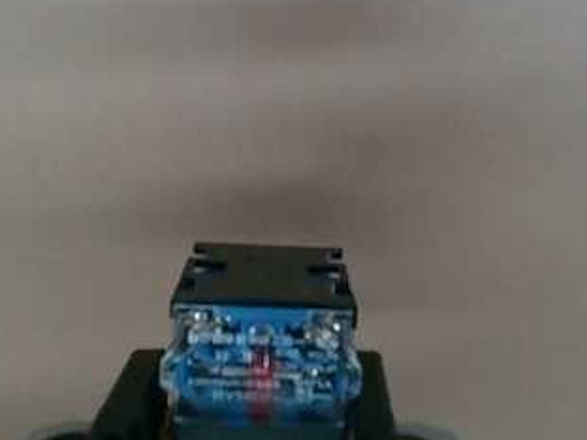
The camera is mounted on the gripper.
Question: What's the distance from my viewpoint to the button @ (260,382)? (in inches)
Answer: 5.6 in

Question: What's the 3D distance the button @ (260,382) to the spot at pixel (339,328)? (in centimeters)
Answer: 1.8 cm

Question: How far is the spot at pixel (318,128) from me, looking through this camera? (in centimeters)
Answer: 32.3 cm

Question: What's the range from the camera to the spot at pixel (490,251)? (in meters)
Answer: 0.338 m

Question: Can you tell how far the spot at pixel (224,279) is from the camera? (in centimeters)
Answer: 15.3 cm

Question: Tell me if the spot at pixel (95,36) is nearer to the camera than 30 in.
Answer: yes

